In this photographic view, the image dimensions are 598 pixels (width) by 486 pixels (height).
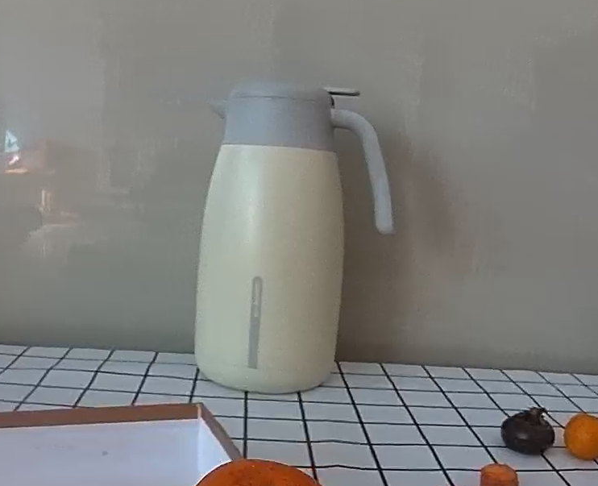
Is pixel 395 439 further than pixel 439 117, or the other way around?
pixel 439 117

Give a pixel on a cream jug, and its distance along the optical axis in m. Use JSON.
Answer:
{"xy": [270, 278], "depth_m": 0.512}

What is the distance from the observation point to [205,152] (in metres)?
0.65

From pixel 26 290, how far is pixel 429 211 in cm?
46.4

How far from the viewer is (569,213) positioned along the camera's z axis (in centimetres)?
67.8

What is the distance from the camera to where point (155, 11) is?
627 mm

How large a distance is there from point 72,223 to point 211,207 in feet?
0.67

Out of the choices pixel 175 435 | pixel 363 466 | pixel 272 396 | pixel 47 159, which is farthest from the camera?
pixel 47 159

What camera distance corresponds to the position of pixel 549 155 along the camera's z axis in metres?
0.67

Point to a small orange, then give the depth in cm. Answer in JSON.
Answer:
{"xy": [586, 435], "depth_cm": 42.5}

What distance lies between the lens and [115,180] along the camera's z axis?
64.3 cm

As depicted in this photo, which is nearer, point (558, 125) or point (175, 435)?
point (175, 435)

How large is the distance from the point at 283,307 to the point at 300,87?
192 millimetres

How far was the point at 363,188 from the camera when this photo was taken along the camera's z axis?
2.150 feet

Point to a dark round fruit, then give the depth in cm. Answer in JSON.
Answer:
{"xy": [528, 430], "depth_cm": 43.7}

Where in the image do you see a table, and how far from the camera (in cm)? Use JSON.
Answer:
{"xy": [101, 383], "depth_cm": 51.6}

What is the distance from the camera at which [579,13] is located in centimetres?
65.4

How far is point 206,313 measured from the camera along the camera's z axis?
536mm

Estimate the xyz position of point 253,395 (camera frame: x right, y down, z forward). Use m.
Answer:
(-0.040, 0.135, 0.523)

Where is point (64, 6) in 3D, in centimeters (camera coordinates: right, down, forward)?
(-25.6, -28.3, 61.9)

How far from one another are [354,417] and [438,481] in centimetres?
11.6
